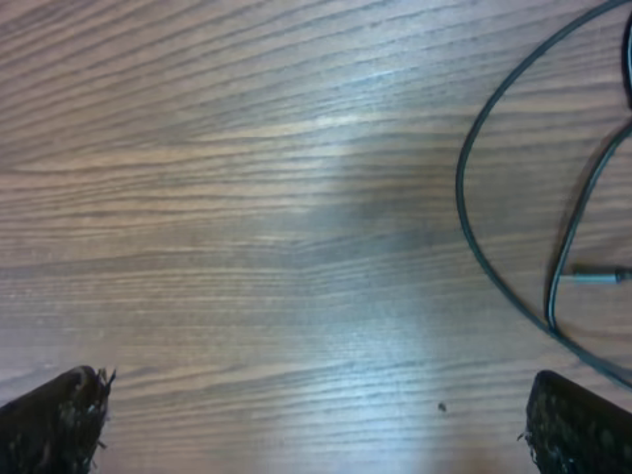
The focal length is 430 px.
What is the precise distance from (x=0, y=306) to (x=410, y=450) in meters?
0.338

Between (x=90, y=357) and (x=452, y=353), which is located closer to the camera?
(x=452, y=353)

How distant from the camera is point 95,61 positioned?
0.870 ft

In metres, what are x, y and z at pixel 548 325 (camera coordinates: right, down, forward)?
(0.141, 0.054, 0.255)

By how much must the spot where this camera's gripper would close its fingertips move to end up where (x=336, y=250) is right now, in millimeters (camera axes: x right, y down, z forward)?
(12, -26, 176)

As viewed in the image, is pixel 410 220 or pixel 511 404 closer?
pixel 410 220

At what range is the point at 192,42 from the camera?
250 mm

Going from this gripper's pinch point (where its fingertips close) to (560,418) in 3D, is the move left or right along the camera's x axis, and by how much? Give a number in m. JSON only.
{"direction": "right", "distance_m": 0.046}

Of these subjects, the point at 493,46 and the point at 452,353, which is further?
the point at 452,353

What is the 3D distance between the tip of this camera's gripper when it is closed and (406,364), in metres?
0.206

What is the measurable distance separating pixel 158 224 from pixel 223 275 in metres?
0.056

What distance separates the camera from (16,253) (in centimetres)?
32.4

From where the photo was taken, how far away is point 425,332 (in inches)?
10.83

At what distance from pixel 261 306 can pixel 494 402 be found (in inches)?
6.62

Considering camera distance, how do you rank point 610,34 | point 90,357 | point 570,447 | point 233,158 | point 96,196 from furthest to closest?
1. point 90,357
2. point 96,196
3. point 233,158
4. point 610,34
5. point 570,447

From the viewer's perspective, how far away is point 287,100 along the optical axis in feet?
0.816

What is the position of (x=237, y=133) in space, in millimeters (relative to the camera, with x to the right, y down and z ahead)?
(-48, -63, 261)

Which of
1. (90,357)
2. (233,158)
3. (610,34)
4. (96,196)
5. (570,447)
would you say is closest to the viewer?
(570,447)

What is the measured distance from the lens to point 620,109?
0.707 feet

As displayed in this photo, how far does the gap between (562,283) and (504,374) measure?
0.230 feet

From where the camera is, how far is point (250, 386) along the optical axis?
31.7cm

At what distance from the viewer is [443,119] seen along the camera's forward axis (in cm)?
23.5

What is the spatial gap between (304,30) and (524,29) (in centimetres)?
11.5

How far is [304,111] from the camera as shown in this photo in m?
0.248

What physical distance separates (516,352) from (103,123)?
0.303m

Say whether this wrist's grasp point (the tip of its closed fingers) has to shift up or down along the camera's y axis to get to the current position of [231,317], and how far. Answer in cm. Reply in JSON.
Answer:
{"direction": "down", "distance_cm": 2.3}

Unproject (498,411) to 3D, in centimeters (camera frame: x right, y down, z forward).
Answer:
(12.2, 11.6, 28.2)
